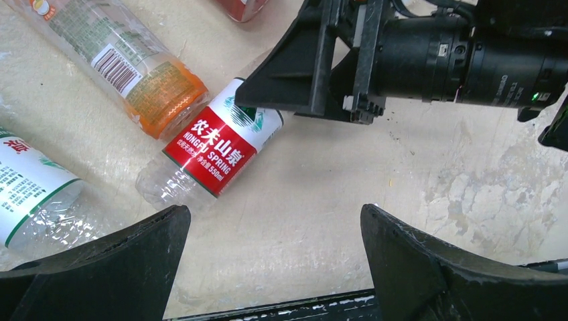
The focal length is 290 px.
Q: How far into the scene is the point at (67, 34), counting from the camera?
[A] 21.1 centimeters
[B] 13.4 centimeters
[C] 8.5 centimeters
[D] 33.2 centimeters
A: A
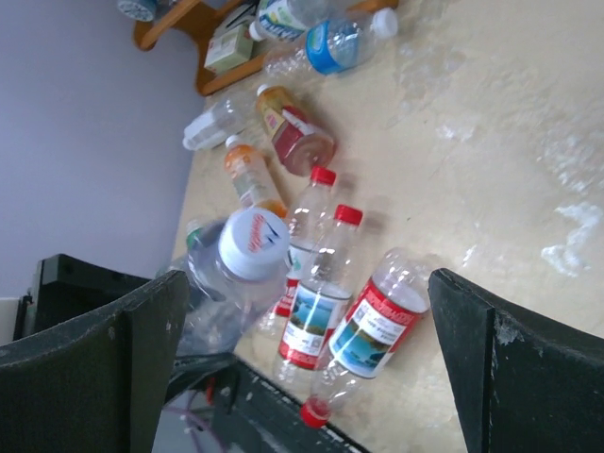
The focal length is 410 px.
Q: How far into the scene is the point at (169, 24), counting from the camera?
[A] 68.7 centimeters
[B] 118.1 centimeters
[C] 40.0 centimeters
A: A
